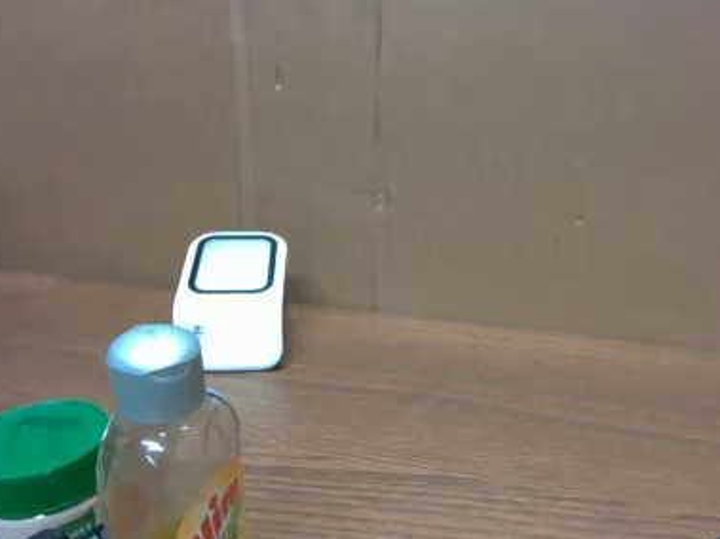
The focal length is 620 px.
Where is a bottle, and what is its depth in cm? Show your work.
Location: (170, 448)
Edge pixels: (103, 513), (244, 497)
Size in pixels = sqrt((244 - 103)^2 + (513 - 497)^2) = 142 px
Real size: about 5.1 cm
Distance from the camera = focal length * real size / size in pixels = 620 * 5.1 / 142 = 22.3 cm
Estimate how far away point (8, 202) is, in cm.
71.5
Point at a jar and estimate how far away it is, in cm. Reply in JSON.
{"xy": [29, 452], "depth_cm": 27.9}
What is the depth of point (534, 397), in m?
0.502
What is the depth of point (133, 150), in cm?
64.9
